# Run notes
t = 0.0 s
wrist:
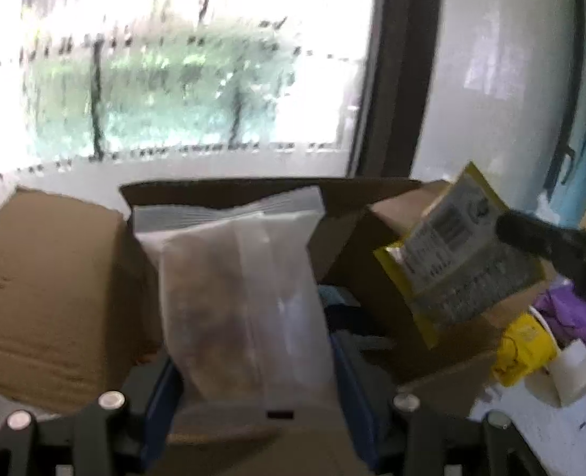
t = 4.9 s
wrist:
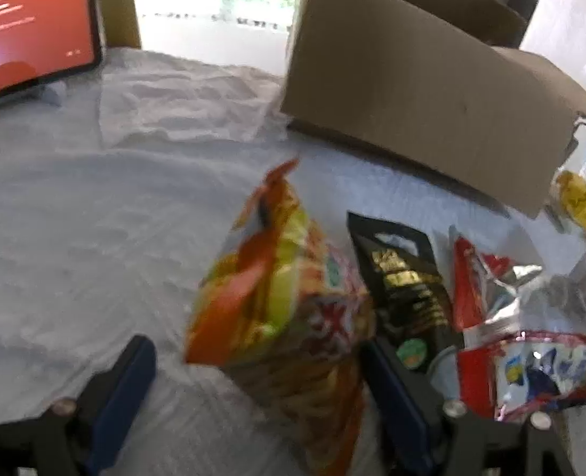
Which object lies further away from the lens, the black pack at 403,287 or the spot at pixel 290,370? The black pack at 403,287.
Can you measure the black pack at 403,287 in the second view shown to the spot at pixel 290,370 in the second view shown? 7.9cm.
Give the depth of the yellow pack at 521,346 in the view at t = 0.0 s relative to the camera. 29.4cm.
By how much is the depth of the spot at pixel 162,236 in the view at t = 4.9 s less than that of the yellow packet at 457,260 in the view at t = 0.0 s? 4.8cm.
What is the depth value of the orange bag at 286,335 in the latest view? 6.7cm.
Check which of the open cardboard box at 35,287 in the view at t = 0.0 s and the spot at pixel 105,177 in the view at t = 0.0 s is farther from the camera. The spot at pixel 105,177 in the view at t = 0.0 s.
